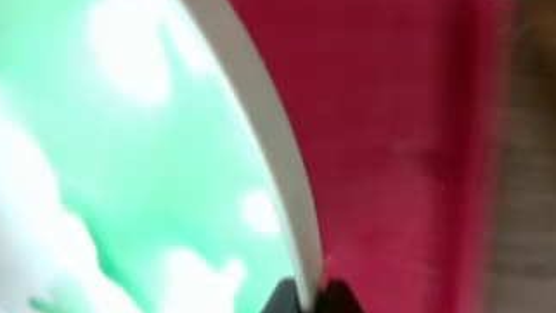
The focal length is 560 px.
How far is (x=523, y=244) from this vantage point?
0.212 meters

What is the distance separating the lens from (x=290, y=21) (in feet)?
0.663

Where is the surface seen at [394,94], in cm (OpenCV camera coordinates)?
(4.3, -2.3, 20.4)

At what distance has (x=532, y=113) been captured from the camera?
0.201 meters

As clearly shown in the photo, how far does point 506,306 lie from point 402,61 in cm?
10.3

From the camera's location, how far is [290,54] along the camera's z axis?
0.672 ft

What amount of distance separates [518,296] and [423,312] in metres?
0.037

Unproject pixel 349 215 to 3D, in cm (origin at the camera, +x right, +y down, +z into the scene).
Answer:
(2.7, 2.2, 21.6)

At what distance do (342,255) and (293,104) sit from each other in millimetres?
61

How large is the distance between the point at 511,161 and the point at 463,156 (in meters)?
0.018

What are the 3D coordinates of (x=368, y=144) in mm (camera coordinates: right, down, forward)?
(34, -5, 209)

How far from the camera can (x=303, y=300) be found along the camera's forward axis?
83mm

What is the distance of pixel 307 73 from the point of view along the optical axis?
0.206 meters

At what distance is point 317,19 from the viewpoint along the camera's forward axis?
7.92 inches

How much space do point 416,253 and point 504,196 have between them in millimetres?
40

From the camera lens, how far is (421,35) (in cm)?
19.9

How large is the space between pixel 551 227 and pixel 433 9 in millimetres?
94

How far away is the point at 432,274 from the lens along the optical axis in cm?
21.8
